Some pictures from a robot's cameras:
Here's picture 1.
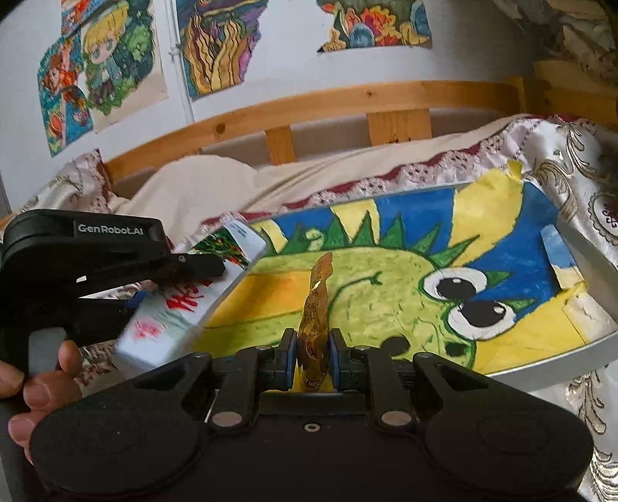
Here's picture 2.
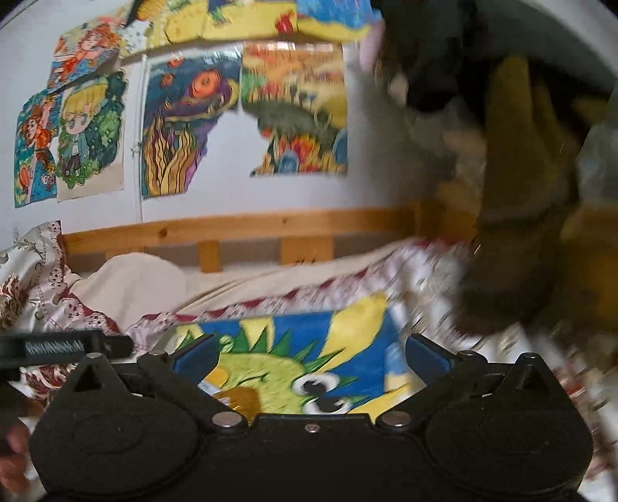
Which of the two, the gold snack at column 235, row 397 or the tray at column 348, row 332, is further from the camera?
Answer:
tray
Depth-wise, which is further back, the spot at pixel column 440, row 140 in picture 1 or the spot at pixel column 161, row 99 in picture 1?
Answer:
spot at pixel column 161, row 99 in picture 1
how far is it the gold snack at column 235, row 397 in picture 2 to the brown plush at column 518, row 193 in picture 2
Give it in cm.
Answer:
39.6
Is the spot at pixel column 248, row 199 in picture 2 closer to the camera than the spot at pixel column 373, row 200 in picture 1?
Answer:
No.
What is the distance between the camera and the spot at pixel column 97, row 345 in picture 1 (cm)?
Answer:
24.4
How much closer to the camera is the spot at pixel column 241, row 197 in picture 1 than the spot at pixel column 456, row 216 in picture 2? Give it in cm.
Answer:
13.9
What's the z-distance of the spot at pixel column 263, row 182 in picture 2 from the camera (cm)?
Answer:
64.9
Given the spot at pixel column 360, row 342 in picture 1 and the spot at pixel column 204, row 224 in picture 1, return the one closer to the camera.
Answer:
spot at pixel column 360, row 342 in picture 1
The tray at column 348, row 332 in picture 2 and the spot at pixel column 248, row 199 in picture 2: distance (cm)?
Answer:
40.0
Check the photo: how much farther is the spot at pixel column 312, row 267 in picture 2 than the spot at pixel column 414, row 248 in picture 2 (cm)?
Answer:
8.2
